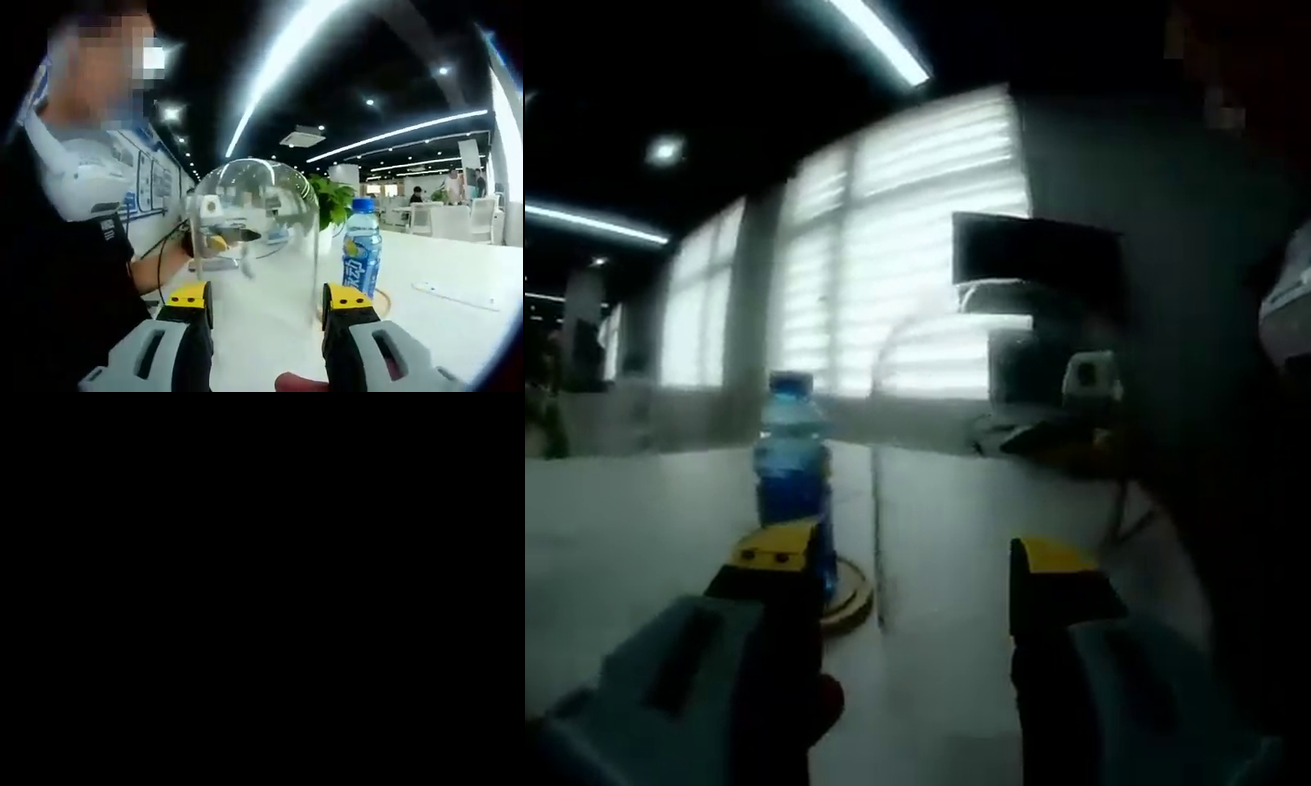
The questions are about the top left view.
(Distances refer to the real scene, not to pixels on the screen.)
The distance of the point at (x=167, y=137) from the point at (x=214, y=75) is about 238 cm.
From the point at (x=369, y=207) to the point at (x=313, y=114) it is 350 cm.
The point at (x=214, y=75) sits 204 cm from the camera.
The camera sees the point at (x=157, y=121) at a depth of 301 cm.
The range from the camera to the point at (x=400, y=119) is 258 cm.
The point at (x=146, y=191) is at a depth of 274 cm.
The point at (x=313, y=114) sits 316 cm from the camera.
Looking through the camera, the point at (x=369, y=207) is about 25 cm away.
